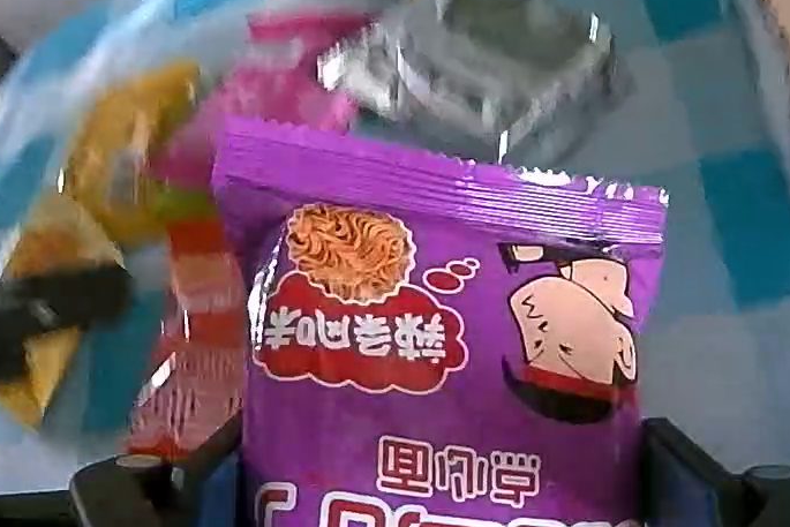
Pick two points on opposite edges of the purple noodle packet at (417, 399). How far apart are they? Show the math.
True size ~ 5.5 cm
Edges: (247, 390), (639, 412)
Size in the image = sqrt((639 - 247)**2 + (412 - 390)**2) = 393 px
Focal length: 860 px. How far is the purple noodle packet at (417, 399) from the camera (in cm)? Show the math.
Depth = focal length * true size / size in the image = 860 * 5.5 / 393 = 12.0 cm
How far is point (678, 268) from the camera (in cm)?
24.8
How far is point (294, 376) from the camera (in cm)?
11.4
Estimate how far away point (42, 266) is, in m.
0.316
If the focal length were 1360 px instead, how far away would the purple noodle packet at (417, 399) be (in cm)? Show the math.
Depth = focal length * true size / size in the image = 1360 * 5.5 / 393 = 19.0 cm
